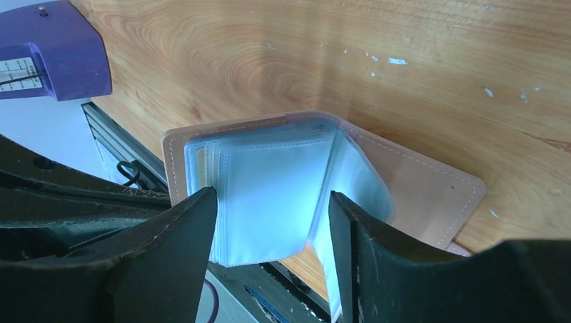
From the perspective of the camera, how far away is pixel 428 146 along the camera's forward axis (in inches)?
5.52

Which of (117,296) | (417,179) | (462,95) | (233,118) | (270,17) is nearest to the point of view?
(117,296)

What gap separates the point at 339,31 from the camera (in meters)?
0.146

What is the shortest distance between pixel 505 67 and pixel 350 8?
67 mm

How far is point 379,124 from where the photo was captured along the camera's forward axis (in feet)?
0.504

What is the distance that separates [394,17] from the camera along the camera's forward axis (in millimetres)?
126

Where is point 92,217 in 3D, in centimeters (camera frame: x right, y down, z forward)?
(-8.9, 2.6, 13.9)

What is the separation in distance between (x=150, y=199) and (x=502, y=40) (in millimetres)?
165

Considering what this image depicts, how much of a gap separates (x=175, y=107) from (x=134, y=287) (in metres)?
0.264

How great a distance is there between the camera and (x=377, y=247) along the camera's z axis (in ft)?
0.249

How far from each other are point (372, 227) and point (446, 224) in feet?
0.253

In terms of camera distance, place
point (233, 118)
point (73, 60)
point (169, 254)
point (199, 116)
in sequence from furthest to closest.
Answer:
point (73, 60) → point (199, 116) → point (233, 118) → point (169, 254)

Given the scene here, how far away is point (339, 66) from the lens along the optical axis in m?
0.155

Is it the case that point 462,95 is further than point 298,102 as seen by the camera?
No

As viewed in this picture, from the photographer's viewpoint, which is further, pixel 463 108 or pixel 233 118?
pixel 233 118

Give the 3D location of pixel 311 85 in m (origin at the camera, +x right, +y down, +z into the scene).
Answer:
(0.015, -0.043, 0.172)

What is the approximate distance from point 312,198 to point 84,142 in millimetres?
627

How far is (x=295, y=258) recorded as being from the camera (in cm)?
26.9

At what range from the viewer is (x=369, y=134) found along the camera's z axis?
6.24 inches

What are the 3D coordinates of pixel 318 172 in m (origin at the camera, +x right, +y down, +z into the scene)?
(0.017, 0.006, 0.154)

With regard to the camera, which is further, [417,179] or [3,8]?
[3,8]

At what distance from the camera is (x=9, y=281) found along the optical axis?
4.1 centimetres

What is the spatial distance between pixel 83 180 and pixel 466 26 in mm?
180
